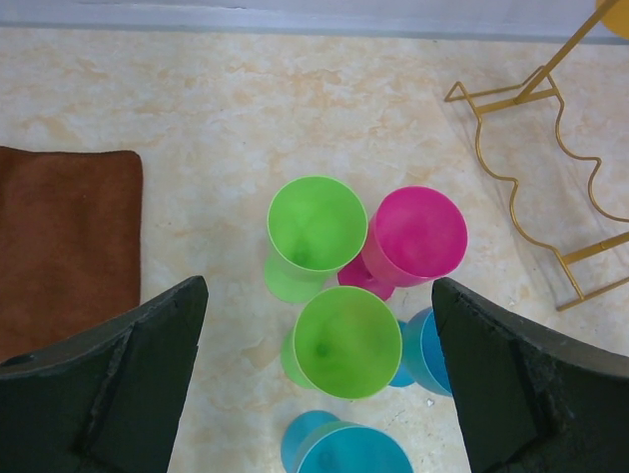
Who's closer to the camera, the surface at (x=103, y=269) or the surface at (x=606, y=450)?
the surface at (x=606, y=450)
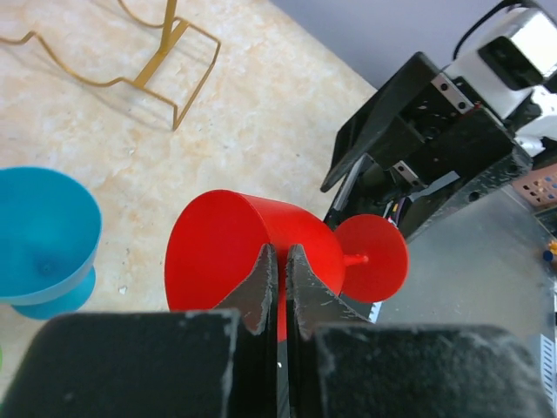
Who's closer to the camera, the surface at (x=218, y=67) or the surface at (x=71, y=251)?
the surface at (x=71, y=251)
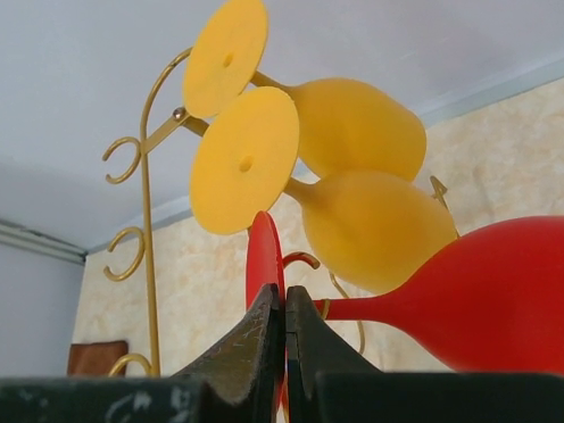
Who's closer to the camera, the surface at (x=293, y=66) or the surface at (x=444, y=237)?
the surface at (x=444, y=237)
